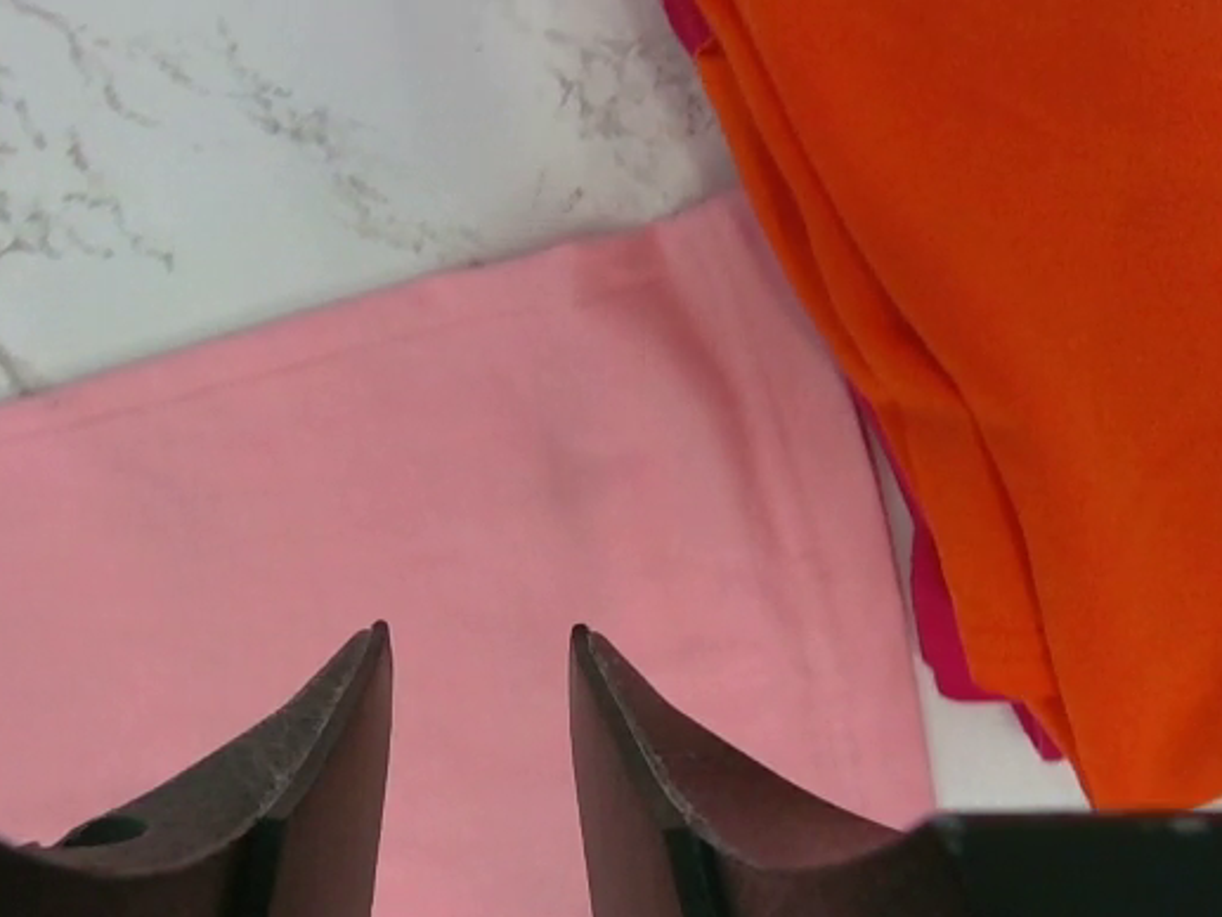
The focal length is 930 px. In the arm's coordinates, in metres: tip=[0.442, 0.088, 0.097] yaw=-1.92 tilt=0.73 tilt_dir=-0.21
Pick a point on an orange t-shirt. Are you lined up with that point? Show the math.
Orange t-shirt: pixel (967, 268)
Spot straight below the gripper: (522, 561)
Error right in the image ≈ 0.081 m
Error up in the image ≈ 0.062 m
Image right, in the arm's axes = (cos(yaw), sin(yaw)) = (cos(-1.92), sin(-1.92)) = (-0.342, -0.940)
Image up, in the arm's axes = (-sin(yaw), cos(yaw)) = (0.940, -0.342)
Move = error right * image right + error up * image up = 0.081 * (-0.342, -0.940) + 0.062 * (0.940, -0.342) = (0.031, -0.097) m
Target = tip + move = (0.442, 0.088) + (0.031, -0.097) = (0.473, -0.009) m
Length of the move = sqrt(0.031^2 + (-0.097)^2) = 0.102 m
Lined up (within 0.02 m)? 0.102 >= 0.02, so no
